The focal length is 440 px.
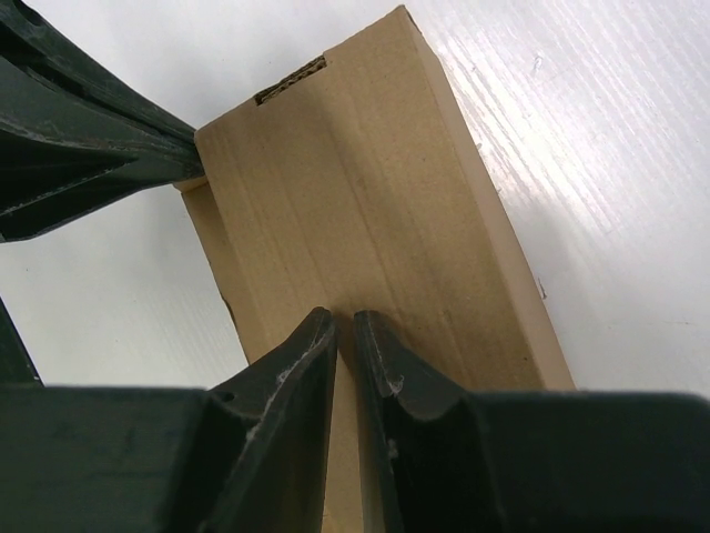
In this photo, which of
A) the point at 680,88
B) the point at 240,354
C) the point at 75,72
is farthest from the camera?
the point at 240,354

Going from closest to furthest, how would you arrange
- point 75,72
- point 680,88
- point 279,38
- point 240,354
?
point 75,72 < point 680,88 < point 279,38 < point 240,354

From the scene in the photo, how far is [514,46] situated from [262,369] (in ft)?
0.510

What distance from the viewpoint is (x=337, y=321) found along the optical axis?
6.27 inches

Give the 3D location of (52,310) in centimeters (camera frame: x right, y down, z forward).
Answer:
(-19.0, 2.9, 27.8)

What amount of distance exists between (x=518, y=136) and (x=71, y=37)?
9.61 inches

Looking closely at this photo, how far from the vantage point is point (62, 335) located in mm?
278

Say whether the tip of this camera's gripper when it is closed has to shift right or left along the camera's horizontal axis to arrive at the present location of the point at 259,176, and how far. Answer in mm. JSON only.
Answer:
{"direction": "left", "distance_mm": 32}

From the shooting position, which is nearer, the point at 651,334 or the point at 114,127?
the point at 114,127

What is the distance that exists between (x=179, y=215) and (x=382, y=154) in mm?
136

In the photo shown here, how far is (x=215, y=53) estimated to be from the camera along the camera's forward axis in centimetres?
21.3

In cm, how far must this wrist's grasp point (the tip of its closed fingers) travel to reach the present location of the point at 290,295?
2.7

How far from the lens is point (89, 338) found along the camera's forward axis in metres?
0.270

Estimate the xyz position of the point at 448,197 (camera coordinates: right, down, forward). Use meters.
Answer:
(0.031, -0.022, 0.141)

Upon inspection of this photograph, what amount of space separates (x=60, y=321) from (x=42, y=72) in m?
0.201

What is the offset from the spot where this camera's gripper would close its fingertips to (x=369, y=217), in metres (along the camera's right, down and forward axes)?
(0.009, -0.035, 0.001)

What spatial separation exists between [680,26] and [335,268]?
147mm

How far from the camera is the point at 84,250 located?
262 millimetres

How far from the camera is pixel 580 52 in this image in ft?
0.535

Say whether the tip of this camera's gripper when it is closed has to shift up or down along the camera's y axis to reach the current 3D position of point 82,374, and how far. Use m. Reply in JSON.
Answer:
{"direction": "down", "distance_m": 0.050}

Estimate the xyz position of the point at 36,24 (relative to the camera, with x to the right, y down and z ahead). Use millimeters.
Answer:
(-90, -68, 125)

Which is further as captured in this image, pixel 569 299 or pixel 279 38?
pixel 279 38

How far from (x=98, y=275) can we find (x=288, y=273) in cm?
15.9

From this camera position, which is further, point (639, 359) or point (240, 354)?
point (240, 354)

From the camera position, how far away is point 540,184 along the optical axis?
174 mm

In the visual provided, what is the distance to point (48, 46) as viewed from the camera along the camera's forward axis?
0.126 metres

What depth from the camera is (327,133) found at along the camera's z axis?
0.492ft
